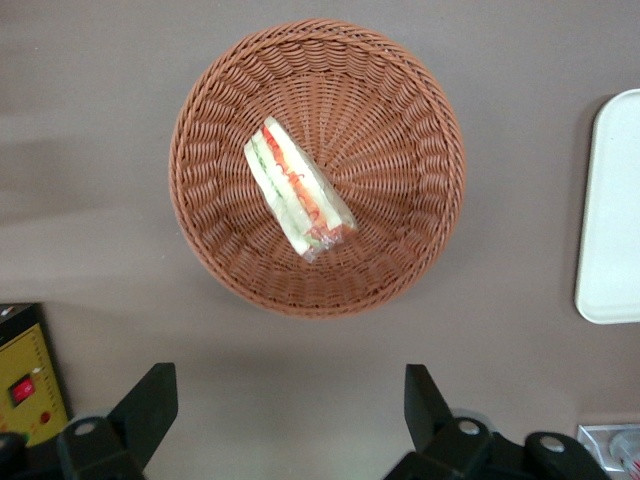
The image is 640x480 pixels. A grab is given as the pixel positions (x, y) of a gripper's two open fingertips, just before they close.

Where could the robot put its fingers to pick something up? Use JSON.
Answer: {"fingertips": [[291, 252], [329, 178]]}

